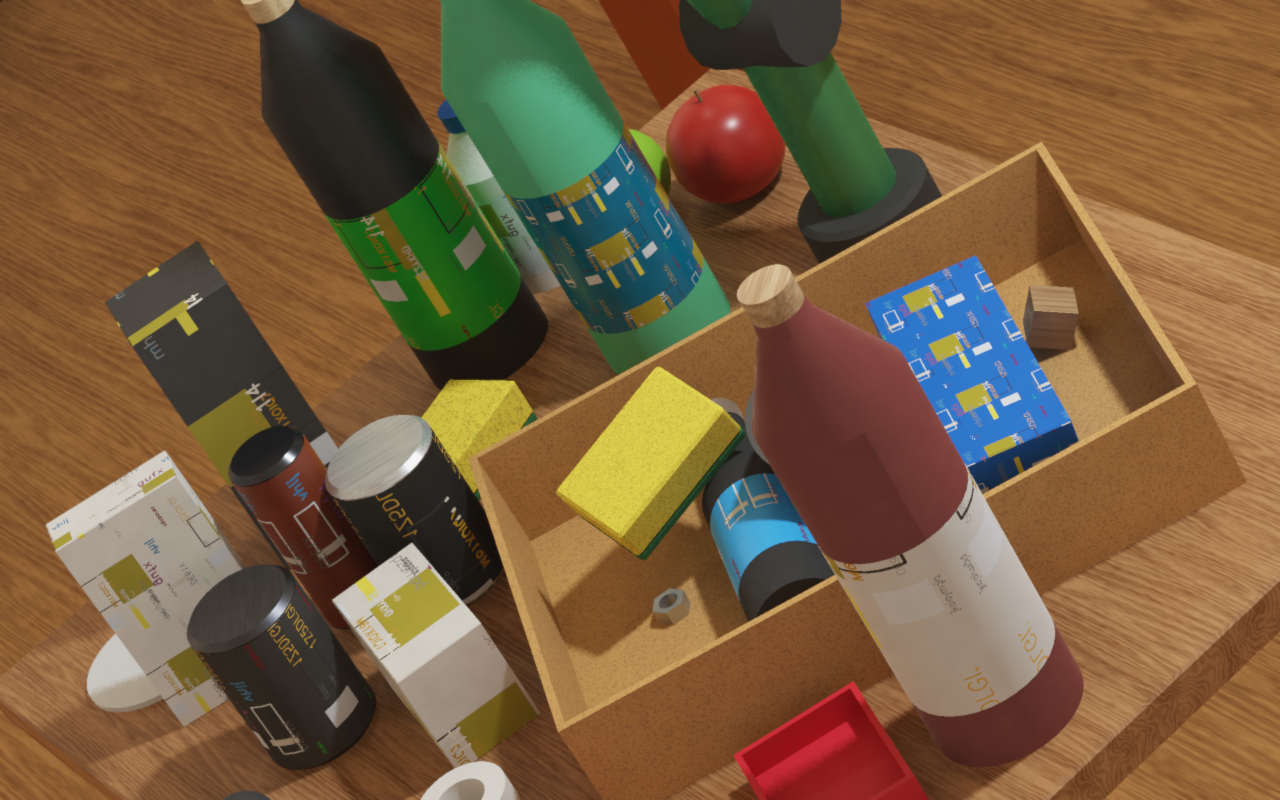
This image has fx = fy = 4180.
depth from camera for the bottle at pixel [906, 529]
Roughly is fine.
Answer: 2.1 meters
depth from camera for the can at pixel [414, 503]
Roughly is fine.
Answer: 2.5 meters
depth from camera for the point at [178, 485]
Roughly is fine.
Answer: 2.5 meters
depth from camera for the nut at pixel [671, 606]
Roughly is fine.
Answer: 2.5 meters
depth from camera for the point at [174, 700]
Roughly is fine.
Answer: 2.6 meters
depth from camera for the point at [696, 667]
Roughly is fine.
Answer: 2.3 meters
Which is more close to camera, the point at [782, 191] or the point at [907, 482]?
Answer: the point at [907, 482]
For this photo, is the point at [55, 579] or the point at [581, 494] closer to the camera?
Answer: the point at [581, 494]
